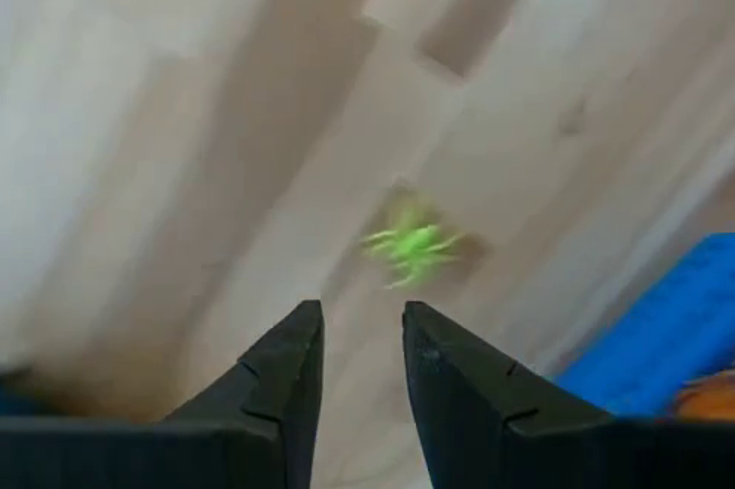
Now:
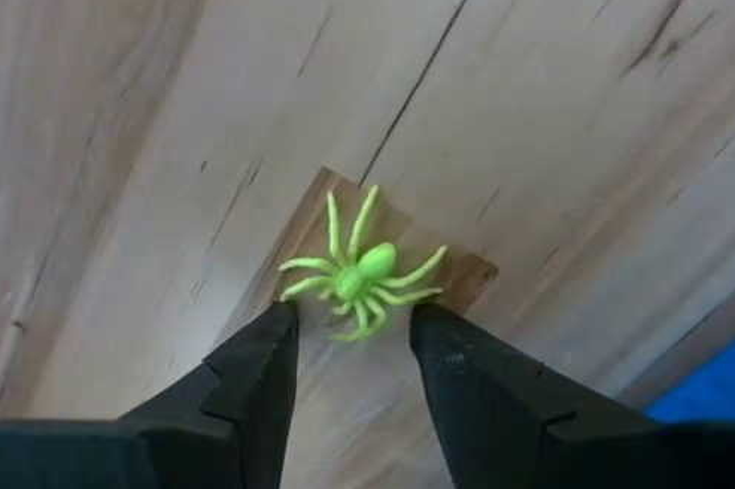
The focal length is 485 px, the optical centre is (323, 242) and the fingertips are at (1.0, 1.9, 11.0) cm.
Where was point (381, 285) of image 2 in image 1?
[426, 249]
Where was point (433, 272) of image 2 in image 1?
[457, 243]
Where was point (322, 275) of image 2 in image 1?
[393, 240]
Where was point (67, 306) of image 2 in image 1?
[239, 255]
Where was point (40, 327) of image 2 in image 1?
[222, 266]
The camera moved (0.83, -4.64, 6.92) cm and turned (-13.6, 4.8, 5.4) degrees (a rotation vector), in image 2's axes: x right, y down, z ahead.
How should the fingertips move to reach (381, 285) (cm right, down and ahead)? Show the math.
Match in image 1: (426, 249)
Lens distortion: small
Corrected for the turn = (426, 249) rotated by (13.6, -4.8, -5.4) degrees = (381, 125)
Disparity in y = 125 - 285 = -160 px
Pixels from centre = 125 - 242 = -117 px
Depth = (focal length · move down - pixels from centre · move ahead) / disparity = (485 · (-4.64) - (-117) · 6.92) / (-160) = (-2250.4 - (-809.64)) / (-160) = -1440.76 / (-160) = 9.0 cm
Right of the camera = (x - centre x) · depth / focal length = (381 - 323) · 9.0 / 485 = 1.1 cm
Down from the camera = (y - centre y) · depth / focal length = (285 - 242) · 9.0 / 485 = 0.8 cm
Offset = (right, down, depth) - fingertips = (1.1, 0.8, 9.0) - (1.0, 1.9, 11.0) = (0.1, -1.1, -2.0) cm
Would the fingertips close on that exact spot? maybe
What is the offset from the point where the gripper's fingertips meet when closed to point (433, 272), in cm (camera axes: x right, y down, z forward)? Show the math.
Match in image 1: (457, 243)
Lens distortion: small
Corrected for the turn = (457, 243) rotated by (13.6, -4.8, -5.4) degrees = (411, 116)
Disparity in y = 116 - 272 = -156 px
Pixels from centre = 116 - 242 = -126 px
Depth = (focal length · move down - pixels from centre · move ahead) / disparity = (485 · (-4.64) - (-126) · 6.92) / (-156) = (-2250.4 - (-871.92)) / (-156) = -1378.48 / (-156) = 8.8 cm
Right of the camera = (x - centre x) · depth / focal length = (433 - 323) · 8.8 / 485 = 2.0 cm
Down from the camera = (y - centre y) · depth / focal length = (272 - 242) · 8.8 / 485 = 0.5 cm
Offset = (right, down, depth) - fingertips = (2.0, 0.5, 8.8) - (1.0, 1.9, 11.0) = (1.0, -1.4, -2.2) cm
Would the fingertips close on that exact spot? no
